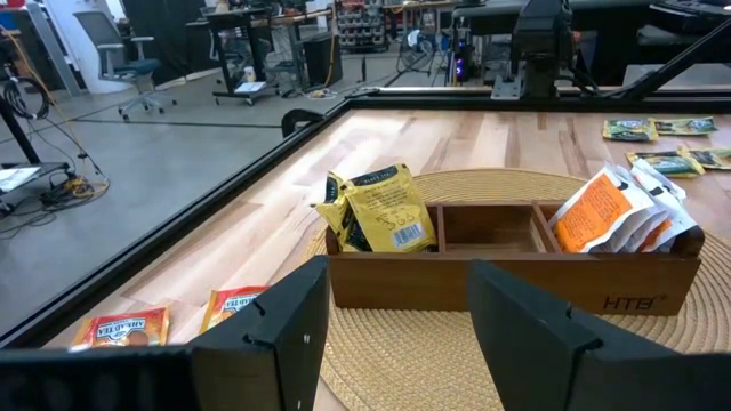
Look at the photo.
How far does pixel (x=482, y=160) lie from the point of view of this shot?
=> 47.8 centimetres
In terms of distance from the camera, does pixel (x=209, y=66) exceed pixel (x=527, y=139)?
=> yes
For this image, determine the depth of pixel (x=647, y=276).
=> 23.2 centimetres
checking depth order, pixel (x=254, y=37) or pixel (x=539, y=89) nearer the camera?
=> pixel (x=539, y=89)
